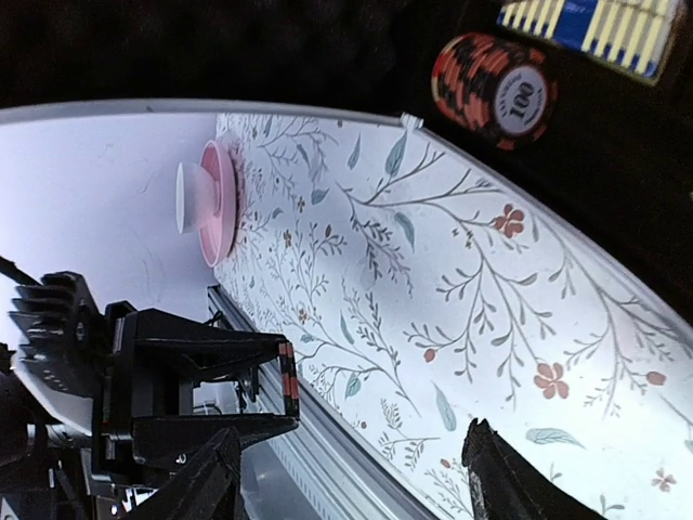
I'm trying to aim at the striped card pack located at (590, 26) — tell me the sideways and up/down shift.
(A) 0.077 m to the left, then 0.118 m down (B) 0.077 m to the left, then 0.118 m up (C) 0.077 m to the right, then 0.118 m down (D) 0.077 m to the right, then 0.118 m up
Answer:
D
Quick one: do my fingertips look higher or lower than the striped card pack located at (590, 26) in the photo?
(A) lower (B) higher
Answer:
A
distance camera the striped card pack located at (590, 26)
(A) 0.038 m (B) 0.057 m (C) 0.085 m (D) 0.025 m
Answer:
C
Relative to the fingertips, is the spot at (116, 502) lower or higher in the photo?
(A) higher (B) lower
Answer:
B
